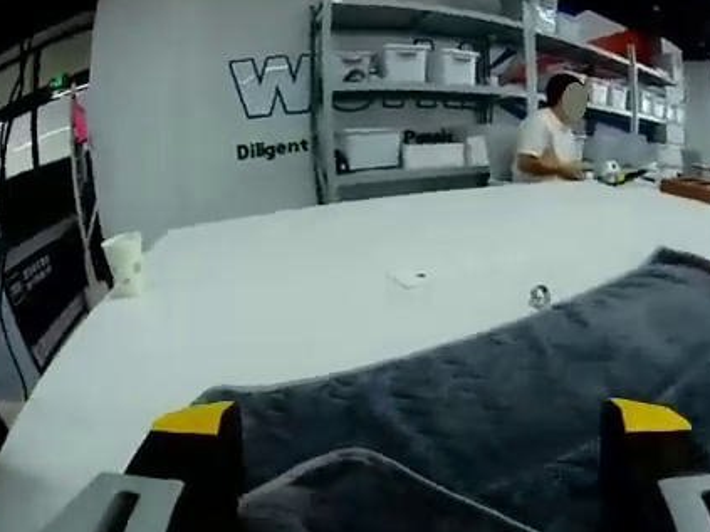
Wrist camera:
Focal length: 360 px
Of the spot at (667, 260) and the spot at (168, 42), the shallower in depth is the spot at (667, 260).
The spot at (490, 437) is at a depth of seven inches.
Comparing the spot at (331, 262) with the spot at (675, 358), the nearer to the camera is the spot at (675, 358).
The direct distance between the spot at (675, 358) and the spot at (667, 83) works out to one hundred ninety-seven inches.
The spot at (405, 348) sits twelve inches from the camera.
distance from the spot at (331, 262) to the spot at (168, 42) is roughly one hundred one inches
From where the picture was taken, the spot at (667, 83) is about one hundred seven inches away.
